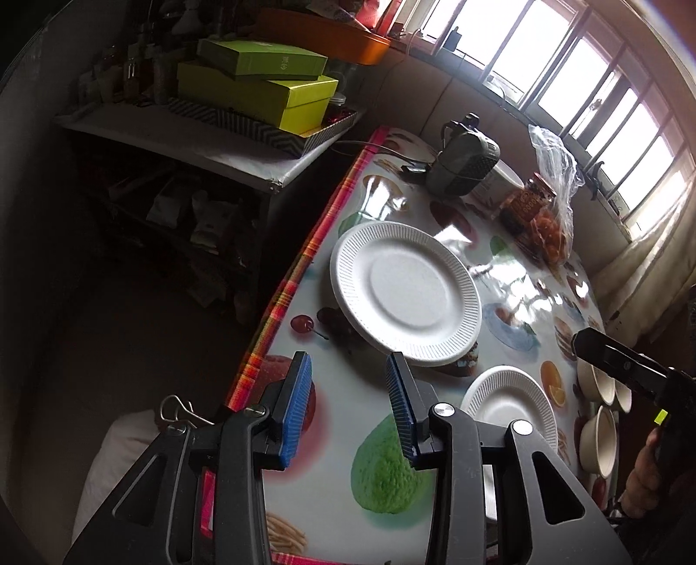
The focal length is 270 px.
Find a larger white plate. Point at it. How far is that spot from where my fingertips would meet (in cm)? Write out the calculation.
Where the fingertips would meet: at (345, 361), depth ≈ 13.1 cm
Larger white plate: at (402, 289), depth ≈ 27.4 cm
Forward = object depth − fingertip depth = 27.4 − 13.1 = 14.3 cm
Right of the fingertips ≈ 5.9 cm
Down from the fingertips ≈ -3.8 cm
Total distance = √(forward² + right² + down²) = √(14.3² + 5.9² + (-3.8)²) = 15.9 cm
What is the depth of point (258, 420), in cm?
7.3
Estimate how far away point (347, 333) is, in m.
0.23
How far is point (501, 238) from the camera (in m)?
0.44
